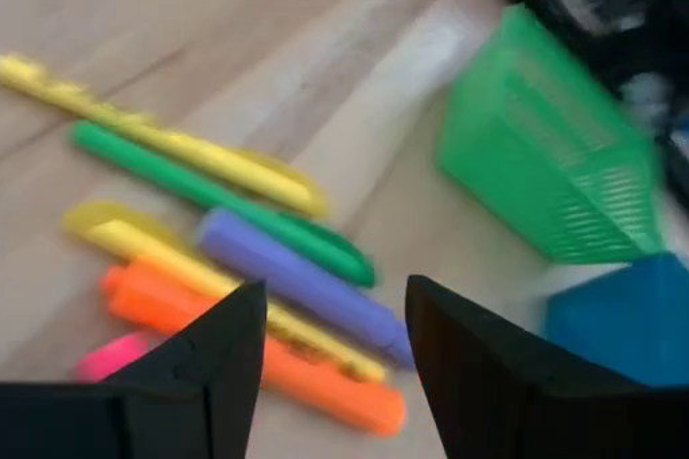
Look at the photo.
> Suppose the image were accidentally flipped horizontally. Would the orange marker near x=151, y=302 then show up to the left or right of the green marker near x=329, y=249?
Right.
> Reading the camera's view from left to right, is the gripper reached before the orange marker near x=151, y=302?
No.
